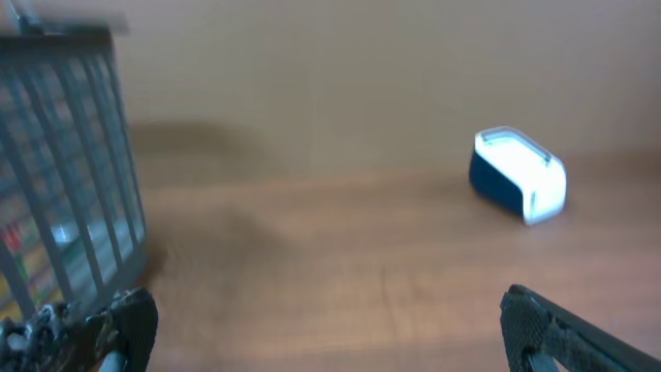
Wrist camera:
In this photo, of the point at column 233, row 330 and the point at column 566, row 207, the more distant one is the point at column 566, row 207.
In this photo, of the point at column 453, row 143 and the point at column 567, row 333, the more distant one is the point at column 453, row 143.
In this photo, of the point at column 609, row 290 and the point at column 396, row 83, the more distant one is the point at column 396, row 83.
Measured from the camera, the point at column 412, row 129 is 61.0cm away.
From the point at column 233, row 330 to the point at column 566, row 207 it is 48.1cm.
